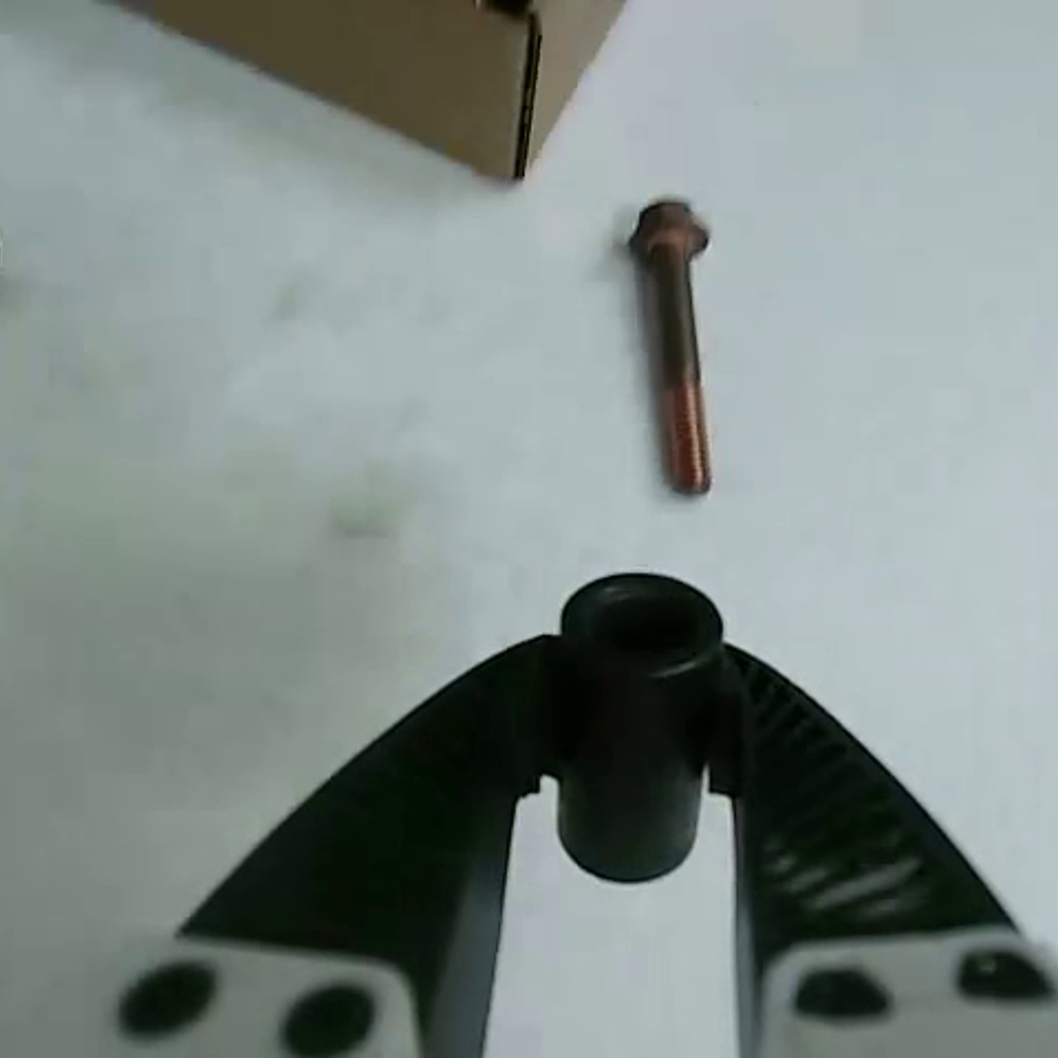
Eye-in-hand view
How about the short black cylindrical sleeve at <640, 759>, does it exceed 0.01 meters across? Answer in JSON.
Answer: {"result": true}
How long is the short black cylindrical sleeve at <640, 759> in reality? Measure in meters. Answer in JSON.
Answer: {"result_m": 0.043}
